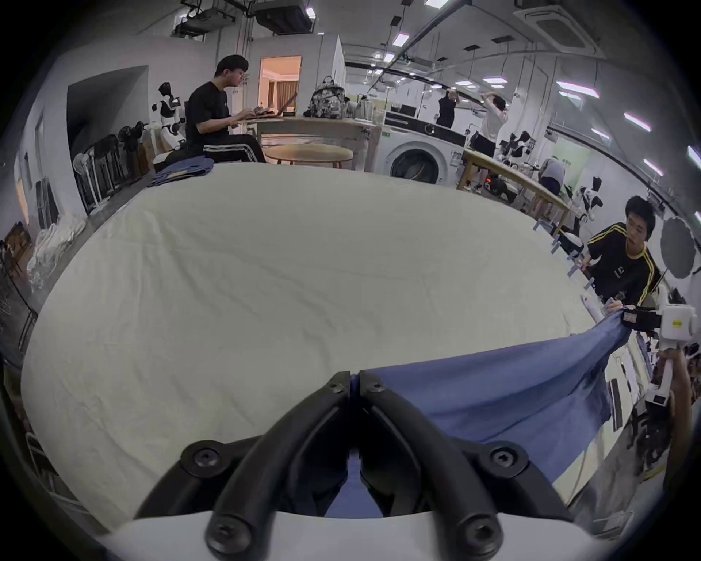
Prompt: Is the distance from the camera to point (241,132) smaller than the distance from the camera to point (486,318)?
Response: No

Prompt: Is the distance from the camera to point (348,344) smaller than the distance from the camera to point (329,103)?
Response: Yes

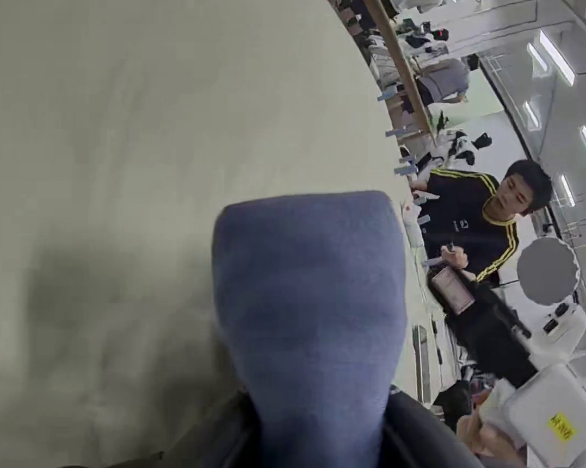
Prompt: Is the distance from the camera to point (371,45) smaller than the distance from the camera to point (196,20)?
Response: No

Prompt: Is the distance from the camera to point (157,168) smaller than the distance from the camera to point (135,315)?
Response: No

